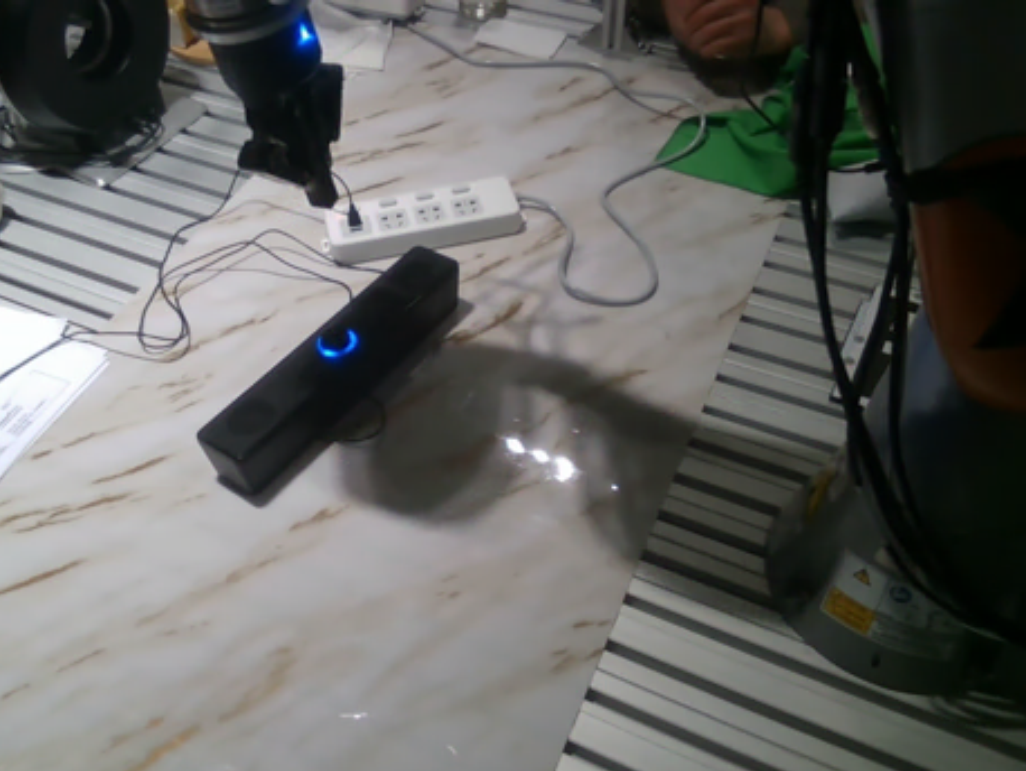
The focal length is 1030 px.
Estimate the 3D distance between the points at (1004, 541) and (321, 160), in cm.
56.5
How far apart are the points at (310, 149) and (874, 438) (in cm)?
45.9
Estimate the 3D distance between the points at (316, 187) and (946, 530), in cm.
52.4
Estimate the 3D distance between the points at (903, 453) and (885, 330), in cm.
9.1
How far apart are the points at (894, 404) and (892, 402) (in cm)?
0.2
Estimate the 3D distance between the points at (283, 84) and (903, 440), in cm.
48.8
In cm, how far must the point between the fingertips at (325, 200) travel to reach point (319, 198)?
2.2
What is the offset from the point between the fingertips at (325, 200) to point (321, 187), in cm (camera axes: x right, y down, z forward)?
0.0, -0.6, -2.6
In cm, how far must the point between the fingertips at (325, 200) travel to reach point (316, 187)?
2.9
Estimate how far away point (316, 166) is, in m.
0.808
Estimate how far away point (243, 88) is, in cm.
73.2
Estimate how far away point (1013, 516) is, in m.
0.659
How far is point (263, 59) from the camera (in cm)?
70.9
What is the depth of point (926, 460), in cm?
67.0
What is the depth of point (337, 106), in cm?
81.7
